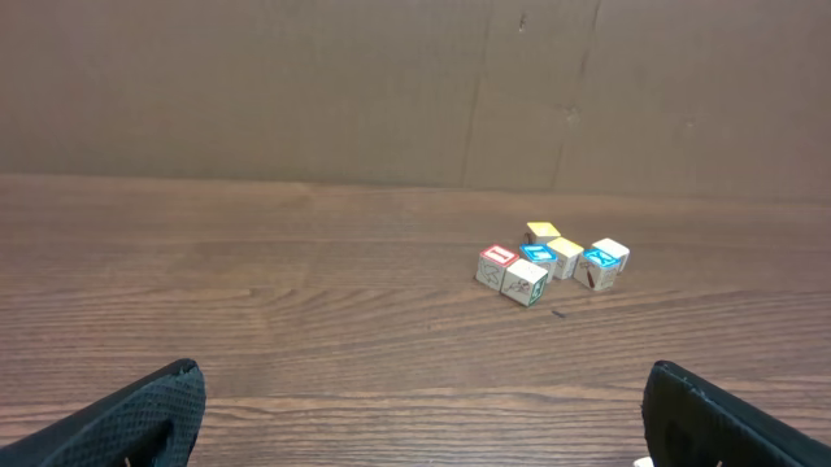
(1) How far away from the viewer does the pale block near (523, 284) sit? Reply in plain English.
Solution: It's 15.5 inches away.
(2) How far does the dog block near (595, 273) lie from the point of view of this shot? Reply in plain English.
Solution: Maybe 16.9 inches.
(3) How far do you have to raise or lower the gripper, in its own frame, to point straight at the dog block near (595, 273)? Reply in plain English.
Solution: The up/down offset of the dog block near (595, 273) from the tool axis, in the end effector's frame, is 6.0 inches down.
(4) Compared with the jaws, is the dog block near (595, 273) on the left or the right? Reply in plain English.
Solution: Looks like right.
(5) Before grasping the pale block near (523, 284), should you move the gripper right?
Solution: yes
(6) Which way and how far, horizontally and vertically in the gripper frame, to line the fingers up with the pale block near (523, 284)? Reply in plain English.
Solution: Move 3.9 inches to the right and 5.6 inches down.
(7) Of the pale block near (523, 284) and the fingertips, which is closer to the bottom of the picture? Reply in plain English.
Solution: The fingertips are closer to the bottom edge than the pale block near (523, 284).
